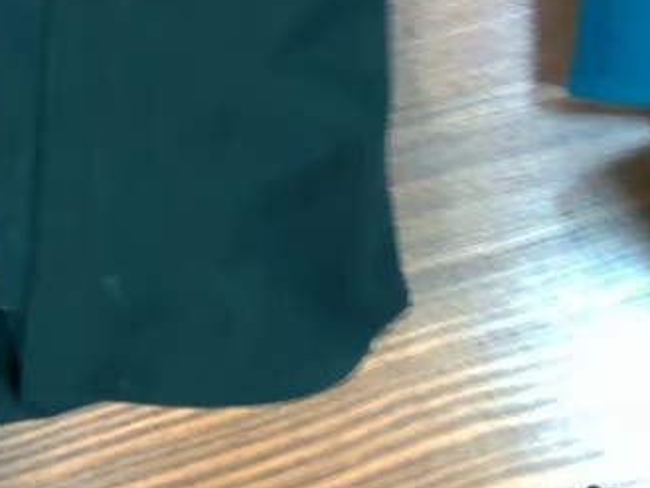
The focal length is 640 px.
For this image, determine the depth of the point at (368, 95).
=> About 197 millimetres
the depth at the point at (139, 76)?
=> About 179 millimetres
Determine whether the point at (548, 433) is located at a distance greater than 100 millimetres from the camera. Answer yes or no.
=> Yes
Can you tell how far the point at (281, 172) is from the camera?
=> About 194 millimetres
Pick the farther one: the point at (479, 362) or the point at (240, 182).
=> The point at (479, 362)
For this image, determine the depth of the point at (170, 93).
=> About 182 millimetres
How far do you reckon the point at (548, 433) is from the point at (139, 76)?
=> About 211 millimetres
